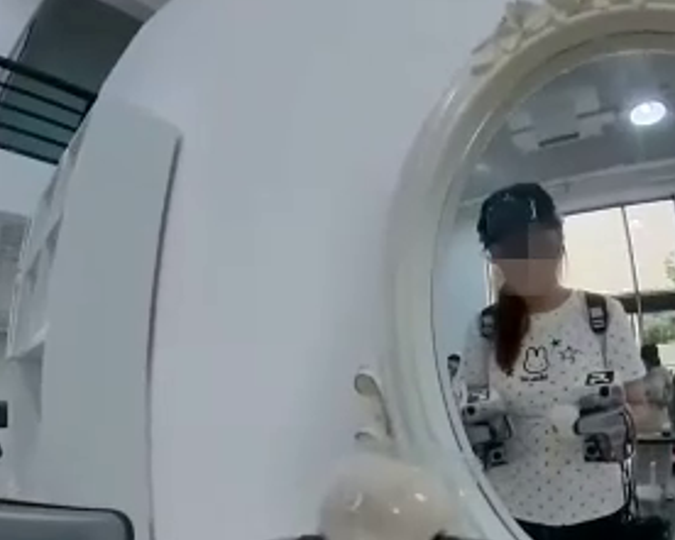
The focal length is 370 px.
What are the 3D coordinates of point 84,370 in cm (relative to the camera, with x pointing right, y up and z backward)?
(-57.7, -20.0, -74.0)

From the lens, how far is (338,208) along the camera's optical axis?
1.733 feet

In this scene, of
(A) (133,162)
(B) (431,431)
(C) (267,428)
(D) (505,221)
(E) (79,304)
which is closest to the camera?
(B) (431,431)

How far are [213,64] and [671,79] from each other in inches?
44.03

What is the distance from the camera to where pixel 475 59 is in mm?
388

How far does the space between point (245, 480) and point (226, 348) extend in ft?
0.756

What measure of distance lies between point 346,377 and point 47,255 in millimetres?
1008

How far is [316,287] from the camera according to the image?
518 mm

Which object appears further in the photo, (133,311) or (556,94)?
(133,311)

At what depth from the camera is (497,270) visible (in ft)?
1.137

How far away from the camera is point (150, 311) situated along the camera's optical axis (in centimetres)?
90.0

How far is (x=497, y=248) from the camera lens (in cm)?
35.2

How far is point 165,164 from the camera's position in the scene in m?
1.027

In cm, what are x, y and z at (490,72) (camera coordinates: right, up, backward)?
(15.8, 22.1, -37.3)

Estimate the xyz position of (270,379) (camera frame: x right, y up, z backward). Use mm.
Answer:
(-104, -163, -541)

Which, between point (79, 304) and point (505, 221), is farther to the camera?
point (79, 304)

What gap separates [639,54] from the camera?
307 millimetres

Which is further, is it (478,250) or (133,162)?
(133,162)

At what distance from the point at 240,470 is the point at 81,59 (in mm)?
4204

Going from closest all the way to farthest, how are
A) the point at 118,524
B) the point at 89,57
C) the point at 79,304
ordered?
the point at 118,524 → the point at 79,304 → the point at 89,57

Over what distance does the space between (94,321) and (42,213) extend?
871mm

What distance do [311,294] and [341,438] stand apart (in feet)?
0.662

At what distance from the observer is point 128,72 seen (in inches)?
87.36
